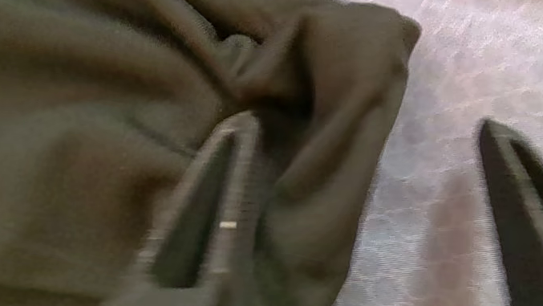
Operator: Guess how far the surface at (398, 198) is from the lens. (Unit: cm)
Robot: 13.5
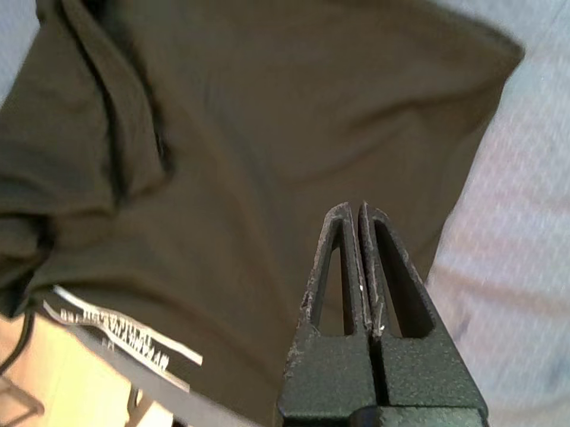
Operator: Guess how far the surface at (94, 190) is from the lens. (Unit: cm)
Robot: 32.6
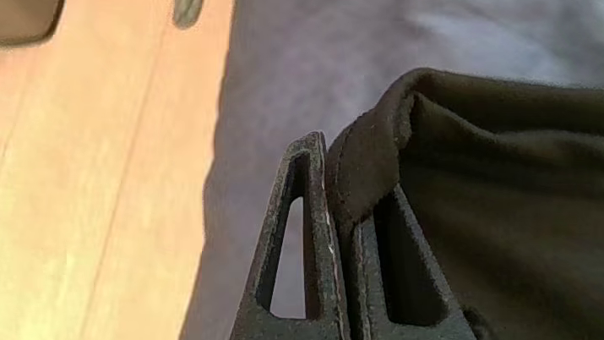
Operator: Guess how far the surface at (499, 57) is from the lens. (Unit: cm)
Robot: 18.2
